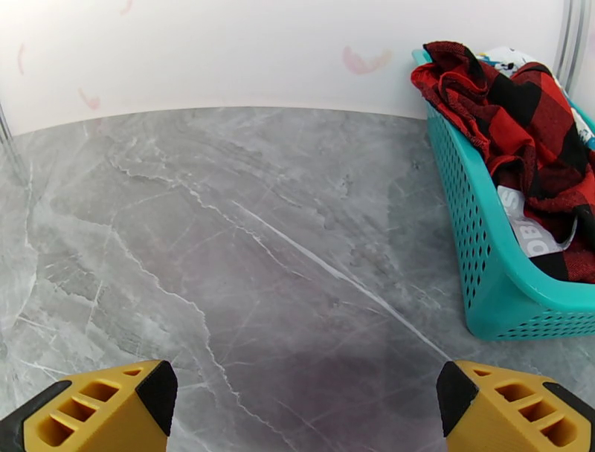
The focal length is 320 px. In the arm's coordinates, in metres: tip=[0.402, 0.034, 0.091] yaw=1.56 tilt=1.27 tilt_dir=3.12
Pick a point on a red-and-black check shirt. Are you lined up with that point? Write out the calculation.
Red-and-black check shirt: at (528, 111)
Going straight down, the gripper lands at: (307, 424)
Gap right in the image ~ 0.157 m
Gap up in the image ~ 0.148 m
Image right, in the arm's axes = (cos(yaw), sin(yaw)) = (cos(1.56), sin(1.56)) = (0.011, 1.000)
Image up, in the arm's axes = (-sin(yaw), cos(yaw)) = (-1.000, 0.011)
Move = gap right * image right + gap up * image up = 0.157 * (0.011, 1.000) + 0.148 * (-1.000, 0.011) = (-0.146, 0.159) m
New position = tip + move = (0.402, 0.034) + (-0.146, 0.159) = (0.256, 0.193) m
Distance to move = sqrt((-0.146)**2 + 0.159**2) = 0.216 m
Lined up (within 0.02 m)? 0.216 >= 0.02, so no
